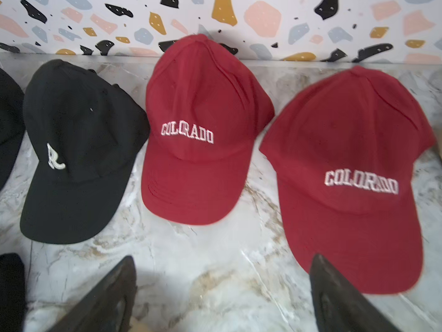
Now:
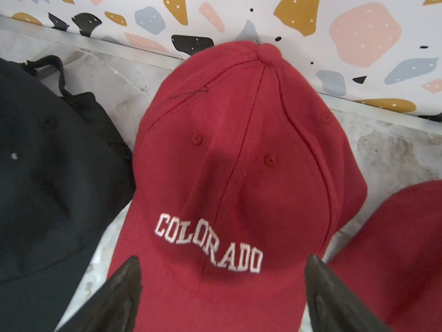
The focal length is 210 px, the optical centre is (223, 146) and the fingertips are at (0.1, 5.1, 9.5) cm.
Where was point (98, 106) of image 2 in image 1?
[123, 90]
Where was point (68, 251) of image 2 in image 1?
[119, 164]
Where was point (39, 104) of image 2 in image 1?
[98, 84]
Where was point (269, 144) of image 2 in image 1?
[206, 79]
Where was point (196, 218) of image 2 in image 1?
[178, 120]
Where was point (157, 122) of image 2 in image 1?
[154, 82]
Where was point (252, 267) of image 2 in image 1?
[208, 140]
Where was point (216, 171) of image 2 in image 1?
[183, 97]
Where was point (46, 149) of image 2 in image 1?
[104, 104]
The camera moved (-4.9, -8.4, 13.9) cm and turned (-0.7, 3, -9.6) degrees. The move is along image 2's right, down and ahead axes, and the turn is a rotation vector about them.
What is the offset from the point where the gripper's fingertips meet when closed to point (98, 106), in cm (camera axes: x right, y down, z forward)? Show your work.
Same point in image 1: (123, 90)
Lens distortion: small, but non-square pixels can throw off triangulation
Depth by eye ~ 20.7 cm
Right of the camera ~ -12.3 cm
Down from the camera ~ -3.6 cm
Offset = (right, down, depth) - fingertips = (-12.3, -3.6, 20.7) - (0.1, 5.1, 9.5) = (-12.4, -8.7, 11.2) cm
Is that point where the fingertips would close? no
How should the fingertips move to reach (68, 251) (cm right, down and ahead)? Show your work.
Same point in image 1: (119, 164)
Lens distortion: small
Without the rotation = (119, 164) rotated by (0.7, -3, 9.6) degrees = (104, 143)
Parallax in y = 143 - 251 = -108 px
Pixels from centre = 143 - 146 = -3 px
Depth = (focal length * move down - pixels from centre * move ahead) / parallax = (210 * (-8.4) - (-3) * 13.9) / (-108) = (-1764 - (-41.7)) / (-108) = -1722.3 / (-108) = 15.9 cm
Right of the camera ~ -11.8 cm
Down from the camera ~ 7.4 cm
Offset = (right, down, depth) - fingertips = (-11.8, 7.4, 15.9) - (0.1, 5.1, 9.5) = (-11.9, 2.3, 6.4) cm
Is that point where the fingertips would close? no
